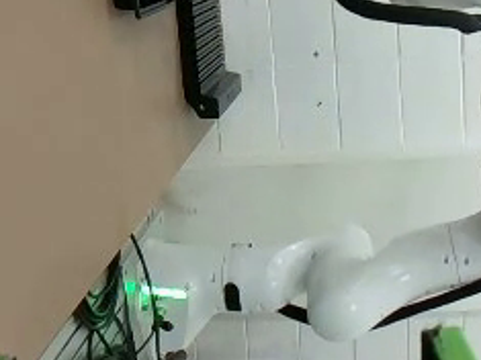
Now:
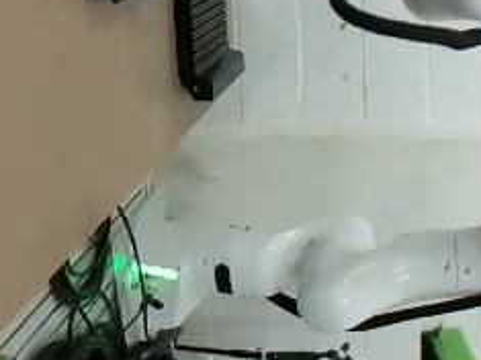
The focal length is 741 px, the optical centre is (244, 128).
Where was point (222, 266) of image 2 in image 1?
[229, 284]
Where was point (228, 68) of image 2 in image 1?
[227, 89]
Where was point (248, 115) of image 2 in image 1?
[227, 148]
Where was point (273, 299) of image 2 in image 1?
[283, 311]
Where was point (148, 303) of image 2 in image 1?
[159, 325]
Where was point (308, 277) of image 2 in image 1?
[315, 287]
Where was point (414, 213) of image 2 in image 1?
[395, 232]
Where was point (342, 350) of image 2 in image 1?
out of view
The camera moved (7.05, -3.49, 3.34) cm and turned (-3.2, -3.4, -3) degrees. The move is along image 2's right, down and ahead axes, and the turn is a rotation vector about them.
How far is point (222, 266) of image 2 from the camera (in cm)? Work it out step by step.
In image 1: (229, 284)
Lens distortion: small
Corrected for the turn = (229, 284) rotated by (3.2, 3.4, 3) degrees = (266, 241)
Shift in x = 266 − 222 = 44 px
Pixels from centre = 266 − 244 = 22 px
Depth = (focal length × move right − pixels from centre × move ahead) / shift = (741 × 7.05 − 22 × 3.34) / 44 = (5224.05 − 73.48) / 44 = 5150.57 / 44 = 117.1 cm
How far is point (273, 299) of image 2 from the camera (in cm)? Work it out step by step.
In image 1: (283, 311)
Lens distortion: too large to triangulate
Estimated depth ≈ 116.8 cm
